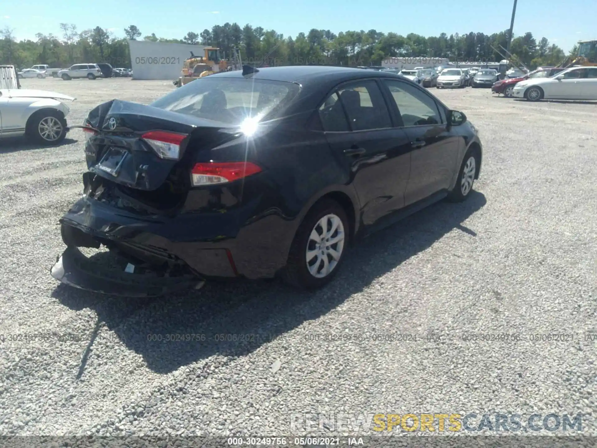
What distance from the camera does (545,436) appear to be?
8.30ft

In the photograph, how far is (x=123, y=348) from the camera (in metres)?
3.15

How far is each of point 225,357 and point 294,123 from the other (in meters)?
1.69

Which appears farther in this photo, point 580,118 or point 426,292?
point 580,118

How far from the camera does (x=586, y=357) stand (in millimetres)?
3152

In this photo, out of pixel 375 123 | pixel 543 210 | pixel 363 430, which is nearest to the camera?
pixel 363 430

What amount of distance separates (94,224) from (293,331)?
1527 mm

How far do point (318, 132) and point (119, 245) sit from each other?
1.64 metres

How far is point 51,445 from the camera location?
2395mm

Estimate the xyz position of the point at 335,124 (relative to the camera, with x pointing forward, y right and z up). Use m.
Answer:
(3.98, 0.29, 0.79)

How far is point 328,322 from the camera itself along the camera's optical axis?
11.5ft

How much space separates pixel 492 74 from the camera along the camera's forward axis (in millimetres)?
34688

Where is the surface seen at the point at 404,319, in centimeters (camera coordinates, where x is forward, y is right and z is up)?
(355, 74, -67)

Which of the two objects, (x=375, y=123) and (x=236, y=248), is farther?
(x=375, y=123)

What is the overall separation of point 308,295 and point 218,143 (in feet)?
4.49

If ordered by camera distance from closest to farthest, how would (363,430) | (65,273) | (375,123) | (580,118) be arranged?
1. (363,430)
2. (65,273)
3. (375,123)
4. (580,118)

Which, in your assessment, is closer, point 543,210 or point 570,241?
point 570,241

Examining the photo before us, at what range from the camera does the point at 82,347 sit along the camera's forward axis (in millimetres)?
3143

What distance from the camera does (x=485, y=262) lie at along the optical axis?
455 cm

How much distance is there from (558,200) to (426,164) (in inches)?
102

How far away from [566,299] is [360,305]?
63.1 inches

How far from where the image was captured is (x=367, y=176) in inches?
164

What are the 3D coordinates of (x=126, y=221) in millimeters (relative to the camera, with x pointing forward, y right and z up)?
(3273, -1116, 19)
